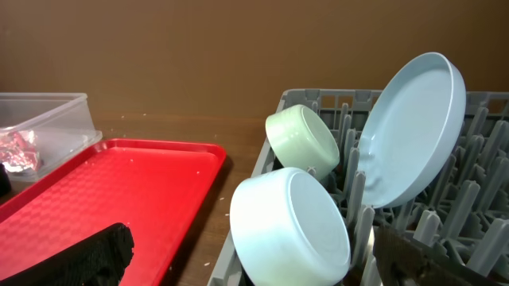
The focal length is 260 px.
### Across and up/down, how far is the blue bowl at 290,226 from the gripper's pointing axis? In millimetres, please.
29 mm right and 70 mm down

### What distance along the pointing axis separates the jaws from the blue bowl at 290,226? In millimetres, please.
82 mm

